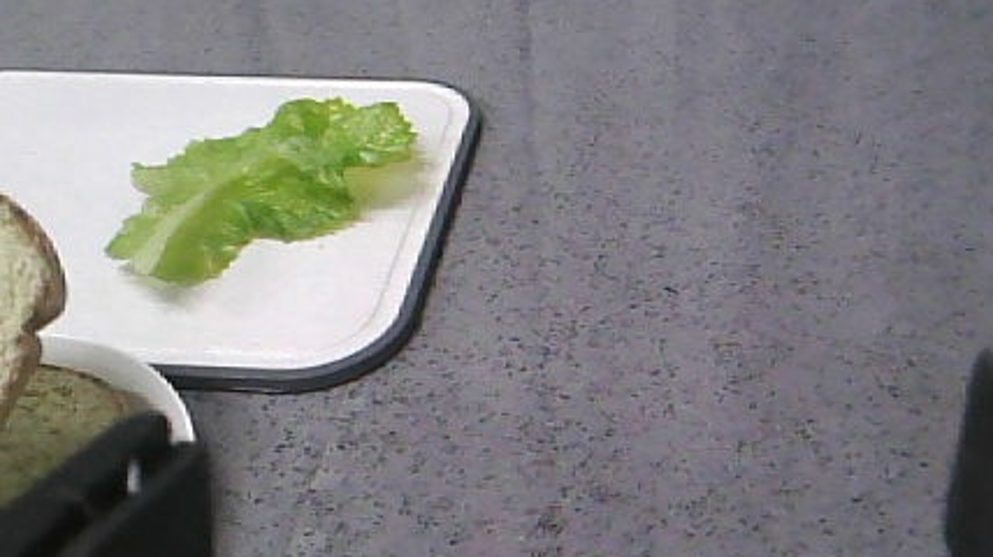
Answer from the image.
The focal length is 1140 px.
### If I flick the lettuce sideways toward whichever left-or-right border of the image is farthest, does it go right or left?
Right.

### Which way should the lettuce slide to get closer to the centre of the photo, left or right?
Right.

